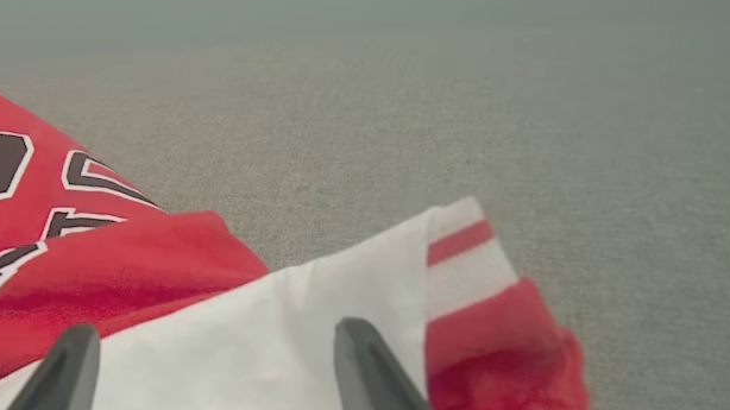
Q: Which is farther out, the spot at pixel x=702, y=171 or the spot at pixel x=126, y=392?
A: spot at pixel x=702, y=171
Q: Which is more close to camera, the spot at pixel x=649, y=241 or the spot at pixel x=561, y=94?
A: spot at pixel x=649, y=241
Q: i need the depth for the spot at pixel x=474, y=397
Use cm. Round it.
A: 11
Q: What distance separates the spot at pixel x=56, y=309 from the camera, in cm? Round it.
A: 13
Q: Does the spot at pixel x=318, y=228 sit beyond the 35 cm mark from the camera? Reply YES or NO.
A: NO
